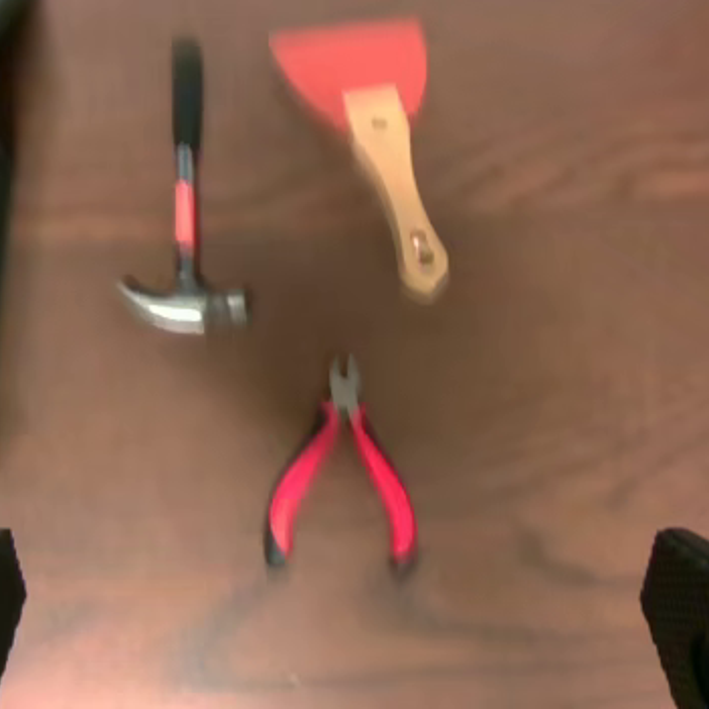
From the end effector fingertips to the cream handle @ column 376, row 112 it is 13.2 in.
Measured against the claw, the hammer lies left.
The approach-axis offset between the TCP and the hammer is 9.3 in.
